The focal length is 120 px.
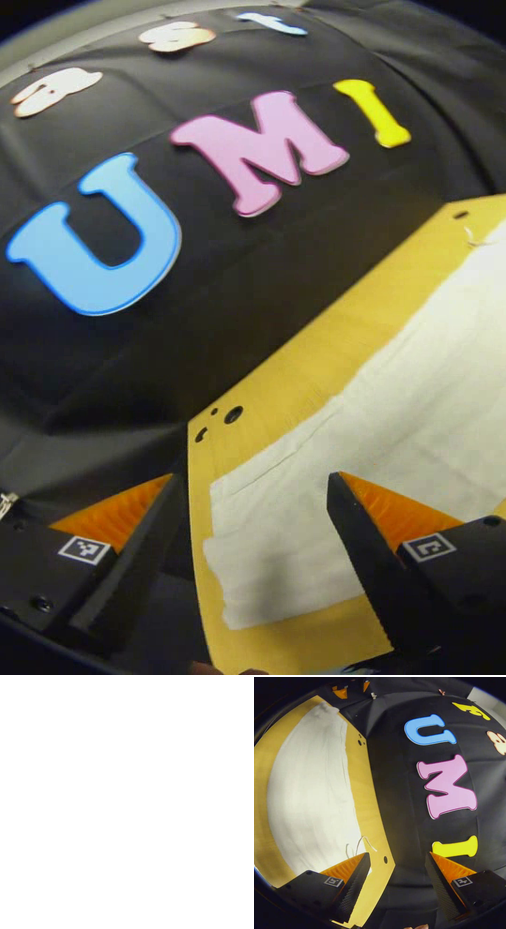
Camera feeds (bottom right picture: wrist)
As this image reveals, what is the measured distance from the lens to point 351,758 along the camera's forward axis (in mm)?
577

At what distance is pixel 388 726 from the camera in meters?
0.687

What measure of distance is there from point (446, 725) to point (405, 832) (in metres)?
0.882

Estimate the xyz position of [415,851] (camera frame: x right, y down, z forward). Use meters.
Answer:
(0.212, 0.349, 0.623)

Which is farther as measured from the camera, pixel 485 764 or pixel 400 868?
pixel 400 868

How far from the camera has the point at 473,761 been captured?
0.461m

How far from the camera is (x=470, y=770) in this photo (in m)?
0.477

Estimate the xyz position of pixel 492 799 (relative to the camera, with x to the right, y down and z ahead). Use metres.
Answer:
(0.659, -0.030, 0.416)

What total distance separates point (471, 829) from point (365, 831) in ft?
1.963

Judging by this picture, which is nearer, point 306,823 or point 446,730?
point 306,823

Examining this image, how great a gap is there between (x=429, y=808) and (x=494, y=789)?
457 millimetres

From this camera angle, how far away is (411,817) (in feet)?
2.075

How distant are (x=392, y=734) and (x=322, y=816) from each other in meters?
0.758

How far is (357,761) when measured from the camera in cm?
64.0

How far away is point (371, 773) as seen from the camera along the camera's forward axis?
76.5cm

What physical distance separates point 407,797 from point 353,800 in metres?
0.316

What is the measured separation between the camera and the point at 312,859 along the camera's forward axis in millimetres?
206

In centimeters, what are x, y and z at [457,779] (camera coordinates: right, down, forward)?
(43.0, -15.9, 51.5)

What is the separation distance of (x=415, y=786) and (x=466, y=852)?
57.7cm

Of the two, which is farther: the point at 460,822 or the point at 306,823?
the point at 460,822

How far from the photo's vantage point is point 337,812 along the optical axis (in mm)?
372
